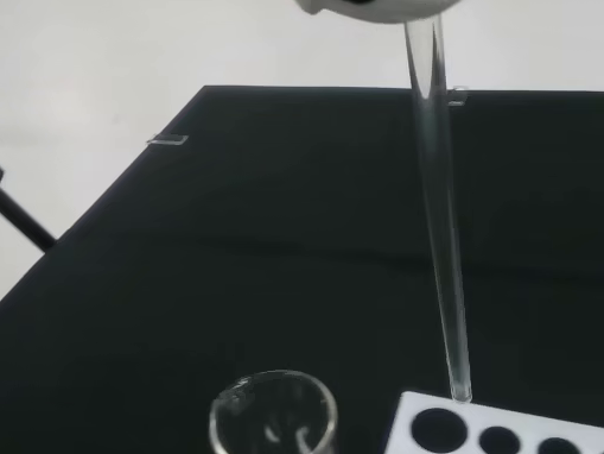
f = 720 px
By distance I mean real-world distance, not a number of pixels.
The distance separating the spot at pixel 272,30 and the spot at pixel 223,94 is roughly 2.32 m.
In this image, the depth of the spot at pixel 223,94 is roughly 0.97 m.
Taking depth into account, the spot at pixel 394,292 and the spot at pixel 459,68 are 2.18 m apart.
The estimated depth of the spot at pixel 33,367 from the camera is 0.59 m.
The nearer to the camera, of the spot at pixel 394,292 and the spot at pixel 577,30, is the spot at pixel 394,292.
